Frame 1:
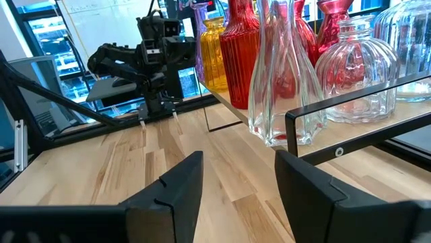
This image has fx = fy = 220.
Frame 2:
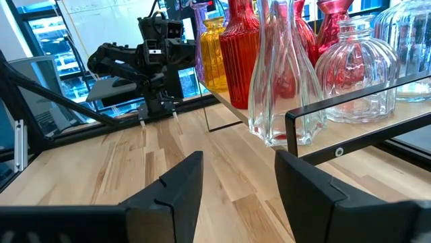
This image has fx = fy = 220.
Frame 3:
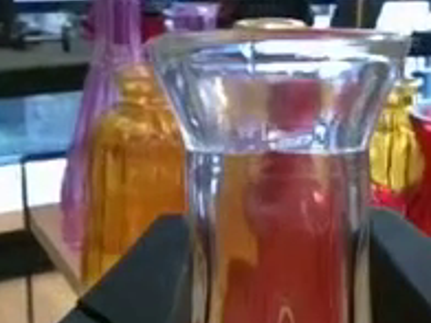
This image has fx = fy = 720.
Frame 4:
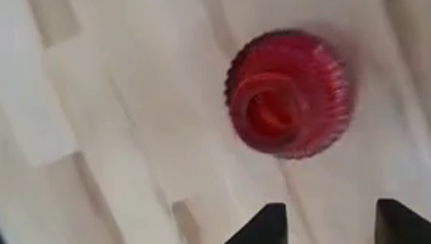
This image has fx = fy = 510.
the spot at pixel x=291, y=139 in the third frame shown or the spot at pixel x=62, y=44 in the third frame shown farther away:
The spot at pixel x=62, y=44 in the third frame shown
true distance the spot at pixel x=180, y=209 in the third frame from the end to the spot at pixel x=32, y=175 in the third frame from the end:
0.658 metres
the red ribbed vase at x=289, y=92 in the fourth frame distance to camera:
0.197 metres
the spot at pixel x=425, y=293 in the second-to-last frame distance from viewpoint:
0.079 metres
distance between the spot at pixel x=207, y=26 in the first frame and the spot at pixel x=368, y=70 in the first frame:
0.245 metres
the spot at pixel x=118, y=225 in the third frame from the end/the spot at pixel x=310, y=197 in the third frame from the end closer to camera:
The spot at pixel x=118, y=225 in the third frame from the end
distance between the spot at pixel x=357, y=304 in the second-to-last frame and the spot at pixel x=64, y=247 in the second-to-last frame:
0.320 metres
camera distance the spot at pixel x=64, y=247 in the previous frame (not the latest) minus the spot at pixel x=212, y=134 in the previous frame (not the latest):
0.301 metres
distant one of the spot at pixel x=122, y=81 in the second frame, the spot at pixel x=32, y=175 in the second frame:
The spot at pixel x=122, y=81 in the second frame
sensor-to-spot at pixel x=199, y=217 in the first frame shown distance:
0.315 metres
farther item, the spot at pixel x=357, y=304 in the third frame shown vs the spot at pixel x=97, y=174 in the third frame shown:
The spot at pixel x=97, y=174 in the third frame shown
